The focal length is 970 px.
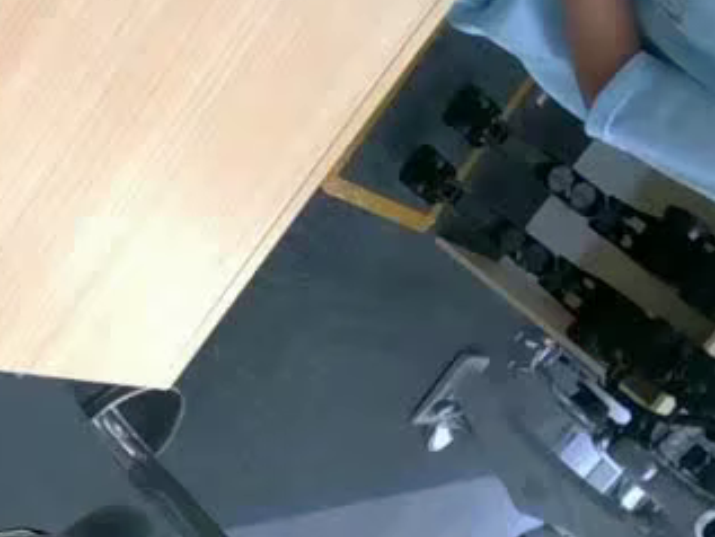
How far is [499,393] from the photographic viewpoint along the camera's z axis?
3.533 metres

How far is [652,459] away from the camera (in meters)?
1.990

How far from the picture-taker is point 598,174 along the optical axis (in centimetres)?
220.5

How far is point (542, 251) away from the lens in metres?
2.244

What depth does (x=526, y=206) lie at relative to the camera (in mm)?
2265

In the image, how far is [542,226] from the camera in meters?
2.259
